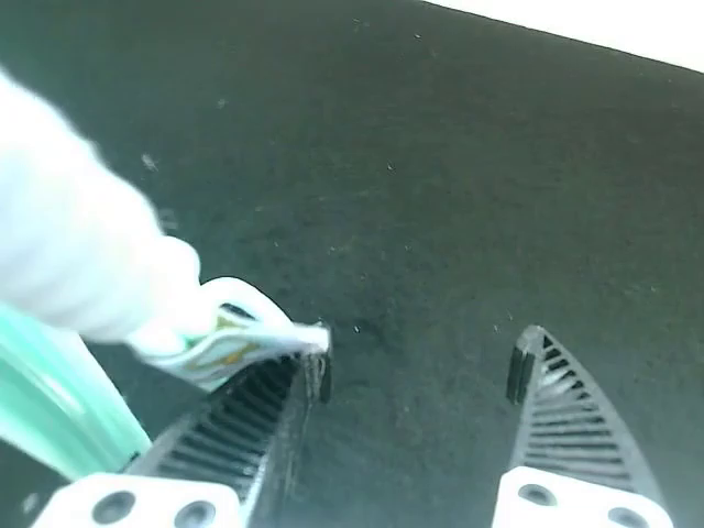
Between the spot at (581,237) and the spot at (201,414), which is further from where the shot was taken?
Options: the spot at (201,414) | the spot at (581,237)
the spot at (581,237)
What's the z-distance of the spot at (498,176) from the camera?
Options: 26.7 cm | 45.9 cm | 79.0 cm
26.7 cm
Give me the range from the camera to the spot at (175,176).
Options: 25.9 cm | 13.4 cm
25.9 cm
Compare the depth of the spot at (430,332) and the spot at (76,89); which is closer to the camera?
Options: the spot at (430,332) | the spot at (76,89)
the spot at (430,332)
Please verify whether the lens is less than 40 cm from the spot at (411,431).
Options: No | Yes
Yes
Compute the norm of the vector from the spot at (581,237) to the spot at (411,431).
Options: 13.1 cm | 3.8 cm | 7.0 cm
13.1 cm
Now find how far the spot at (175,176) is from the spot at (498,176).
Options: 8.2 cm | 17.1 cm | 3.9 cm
17.1 cm
